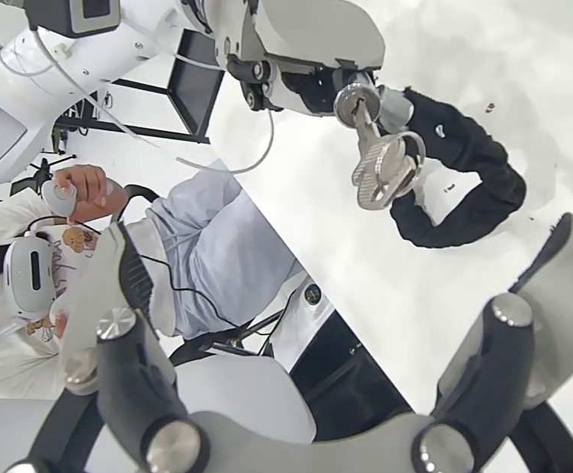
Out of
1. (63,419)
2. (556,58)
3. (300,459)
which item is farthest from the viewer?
(556,58)

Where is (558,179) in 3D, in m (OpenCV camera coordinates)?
(0.221, -0.045, 0.268)

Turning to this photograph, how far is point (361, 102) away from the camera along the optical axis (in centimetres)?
13.6

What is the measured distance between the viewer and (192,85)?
1.264m

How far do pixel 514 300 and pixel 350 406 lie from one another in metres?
0.845

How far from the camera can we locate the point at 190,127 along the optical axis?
1.232 meters

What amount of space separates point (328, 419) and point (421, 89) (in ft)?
2.518

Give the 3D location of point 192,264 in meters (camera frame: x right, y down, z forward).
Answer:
(-0.218, 0.063, 0.862)

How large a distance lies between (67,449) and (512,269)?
1.081ft

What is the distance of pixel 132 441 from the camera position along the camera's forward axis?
6.7 centimetres

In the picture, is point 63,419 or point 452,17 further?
point 452,17

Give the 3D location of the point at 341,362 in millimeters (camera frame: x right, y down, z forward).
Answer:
(129, 303, 892)

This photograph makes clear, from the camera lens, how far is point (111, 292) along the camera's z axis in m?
0.102

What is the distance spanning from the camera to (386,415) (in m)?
0.788

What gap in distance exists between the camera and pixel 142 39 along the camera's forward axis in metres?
0.323

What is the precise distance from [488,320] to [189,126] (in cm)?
127.8

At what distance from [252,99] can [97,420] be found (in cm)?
17.7

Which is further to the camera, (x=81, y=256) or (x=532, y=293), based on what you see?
(x=81, y=256)

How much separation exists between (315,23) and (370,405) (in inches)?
32.34

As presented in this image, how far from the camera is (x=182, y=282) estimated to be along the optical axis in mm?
864

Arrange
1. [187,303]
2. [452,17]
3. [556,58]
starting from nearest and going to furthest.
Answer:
[556,58]
[452,17]
[187,303]

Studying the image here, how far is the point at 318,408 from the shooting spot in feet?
2.922

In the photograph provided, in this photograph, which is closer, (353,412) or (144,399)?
(144,399)
